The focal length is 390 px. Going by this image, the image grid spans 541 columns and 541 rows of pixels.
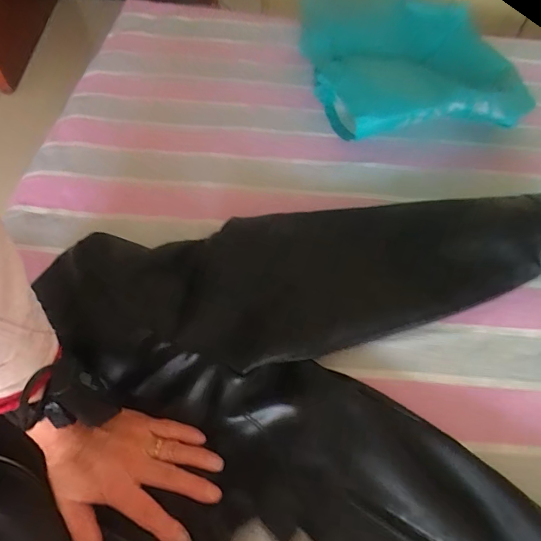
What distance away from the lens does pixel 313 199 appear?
0.549 meters

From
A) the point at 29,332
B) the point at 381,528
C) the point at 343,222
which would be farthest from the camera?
the point at 343,222

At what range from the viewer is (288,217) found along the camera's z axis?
0.487 m

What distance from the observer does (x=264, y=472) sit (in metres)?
0.353

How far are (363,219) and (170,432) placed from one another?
335 mm

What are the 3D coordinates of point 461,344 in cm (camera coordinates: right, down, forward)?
(21.2, 8.3, 43.6)

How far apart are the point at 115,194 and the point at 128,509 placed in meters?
0.389

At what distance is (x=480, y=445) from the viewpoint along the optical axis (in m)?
0.387

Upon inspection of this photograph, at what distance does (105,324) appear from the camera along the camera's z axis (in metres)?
0.396

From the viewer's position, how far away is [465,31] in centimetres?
65.2

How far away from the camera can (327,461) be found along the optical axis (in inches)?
13.85

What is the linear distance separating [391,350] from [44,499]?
357mm

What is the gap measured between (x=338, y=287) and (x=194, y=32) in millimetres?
637

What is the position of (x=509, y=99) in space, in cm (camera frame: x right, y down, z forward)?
(33.9, -24.2, 56.5)

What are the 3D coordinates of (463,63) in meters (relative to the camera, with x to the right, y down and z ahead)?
(0.328, -0.352, 0.677)

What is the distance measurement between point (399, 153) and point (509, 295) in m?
0.258

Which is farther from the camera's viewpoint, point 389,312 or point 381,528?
point 389,312

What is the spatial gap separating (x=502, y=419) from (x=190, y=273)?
1.175ft

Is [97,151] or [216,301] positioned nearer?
[216,301]

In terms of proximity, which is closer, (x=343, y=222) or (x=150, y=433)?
(x=150, y=433)

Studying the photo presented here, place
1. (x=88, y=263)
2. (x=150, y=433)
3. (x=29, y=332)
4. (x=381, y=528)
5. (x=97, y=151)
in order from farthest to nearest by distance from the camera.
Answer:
(x=97, y=151) > (x=88, y=263) > (x=150, y=433) > (x=381, y=528) > (x=29, y=332)

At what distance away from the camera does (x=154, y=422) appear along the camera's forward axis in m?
0.375

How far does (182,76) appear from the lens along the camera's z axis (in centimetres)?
74.8
